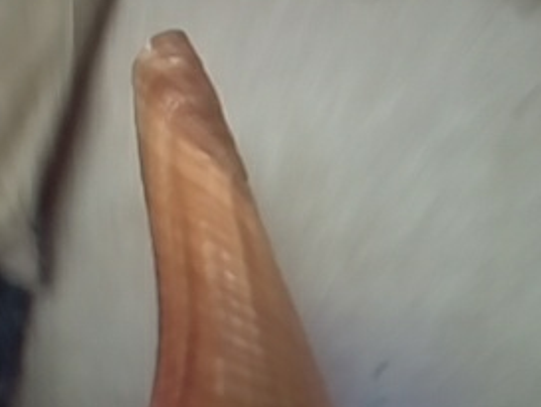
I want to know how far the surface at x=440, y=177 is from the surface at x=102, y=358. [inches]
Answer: 1.9 in
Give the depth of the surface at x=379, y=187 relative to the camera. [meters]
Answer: 0.084 m
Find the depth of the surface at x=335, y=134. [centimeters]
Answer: 8.4 cm
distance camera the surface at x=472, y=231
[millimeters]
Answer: 83 mm
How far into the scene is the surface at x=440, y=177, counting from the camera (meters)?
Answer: 0.084 m
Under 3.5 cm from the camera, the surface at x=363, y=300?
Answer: No
